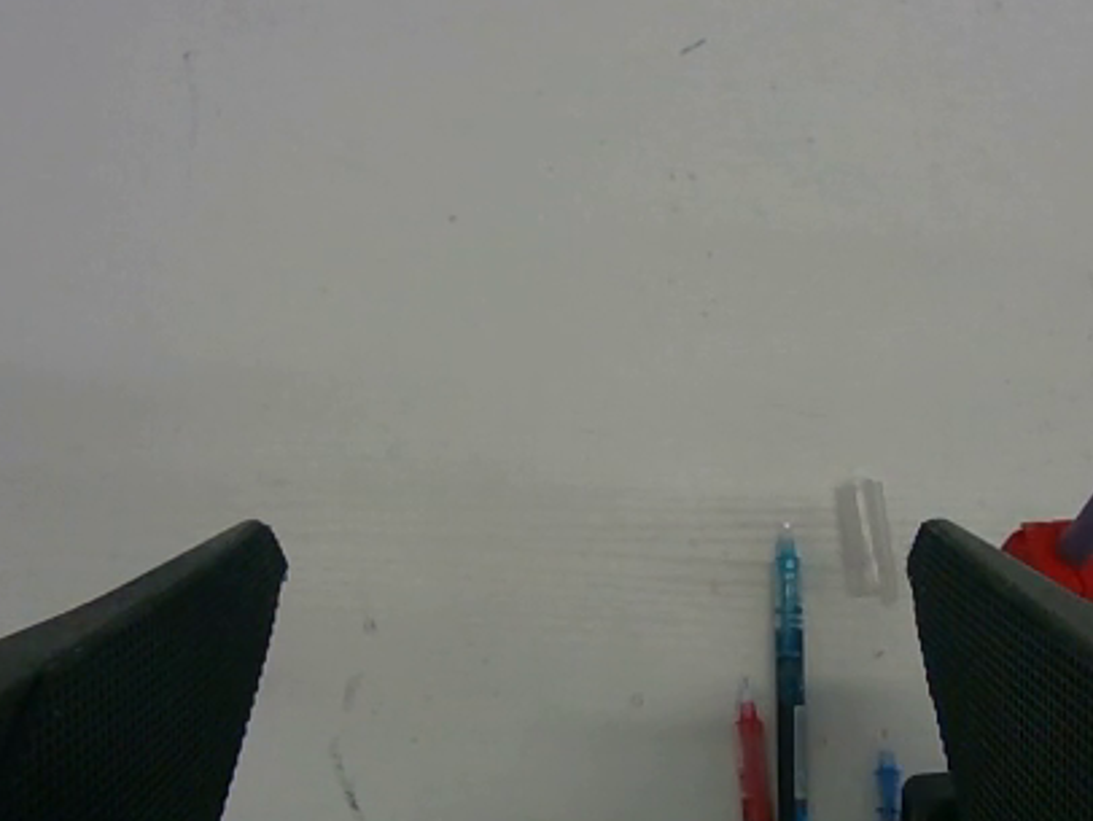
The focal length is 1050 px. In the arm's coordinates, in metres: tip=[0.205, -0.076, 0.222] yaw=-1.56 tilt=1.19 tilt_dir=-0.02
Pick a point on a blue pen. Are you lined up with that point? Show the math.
Blue pen: at (790, 596)
Where the gripper would land if lowered vertically: (553, 721)
Offset right in the image ≈ 0.080 m
Offset up in the image ≈ 0.042 m
Image right, in the arm's axes = (cos(yaw), sin(yaw)) = (cos(-1.56), sin(-1.56)) = (0.011, -1.000)
Image up, in the arm's axes = (-sin(yaw), cos(yaw)) = (1.000, 0.011)
Move = offset right · image right + offset up · image up = 0.080 · (0.011, -1.000) + 0.042 · (1.000, 0.011) = (0.043, -0.080) m
Goal = tip + move = (0.205, -0.076) + (0.043, -0.080) = (0.248, -0.156) m
Length of the move = √(0.043² + (-0.080)²) = 0.091 m
Lined up (within 0.02 m)? 0.091 ≥ 0.02, so no
